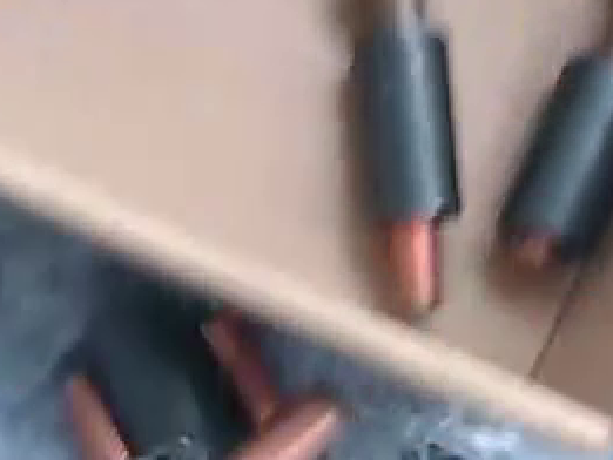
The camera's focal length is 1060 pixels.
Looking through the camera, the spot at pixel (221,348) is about 18.7 centimetres away.
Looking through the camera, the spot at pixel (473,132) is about 20.2 centimetres away.
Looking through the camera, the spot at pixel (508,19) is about 20.6 centimetres away.
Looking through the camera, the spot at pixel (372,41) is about 18.8 centimetres away.
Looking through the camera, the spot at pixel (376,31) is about 18.9 centimetres away.
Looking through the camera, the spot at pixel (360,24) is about 20.4 centimetres away.
